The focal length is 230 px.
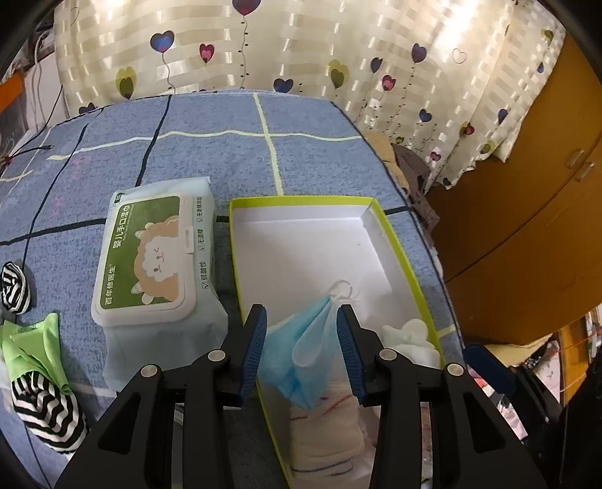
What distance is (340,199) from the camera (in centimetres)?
22.6

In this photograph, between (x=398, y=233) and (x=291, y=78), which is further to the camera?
(x=291, y=78)

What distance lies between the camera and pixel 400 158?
685 millimetres

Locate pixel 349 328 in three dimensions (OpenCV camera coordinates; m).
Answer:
(0.022, 0.033, 0.096)

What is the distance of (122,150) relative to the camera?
0.745ft

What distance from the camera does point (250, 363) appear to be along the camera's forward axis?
7.8cm

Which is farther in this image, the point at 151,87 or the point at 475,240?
the point at 475,240

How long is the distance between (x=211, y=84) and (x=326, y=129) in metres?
0.287

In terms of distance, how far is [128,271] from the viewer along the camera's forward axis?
0.329 feet

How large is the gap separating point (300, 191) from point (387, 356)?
215 millimetres

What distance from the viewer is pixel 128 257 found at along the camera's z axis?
10.5 centimetres

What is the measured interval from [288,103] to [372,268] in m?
0.345

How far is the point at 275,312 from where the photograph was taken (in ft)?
0.598

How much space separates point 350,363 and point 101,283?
13.3 cm

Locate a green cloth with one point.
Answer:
(34, 346)

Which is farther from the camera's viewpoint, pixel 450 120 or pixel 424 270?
pixel 450 120

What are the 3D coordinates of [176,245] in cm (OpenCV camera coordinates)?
(-7.0, -0.4, 11.8)

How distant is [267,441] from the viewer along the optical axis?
128 millimetres
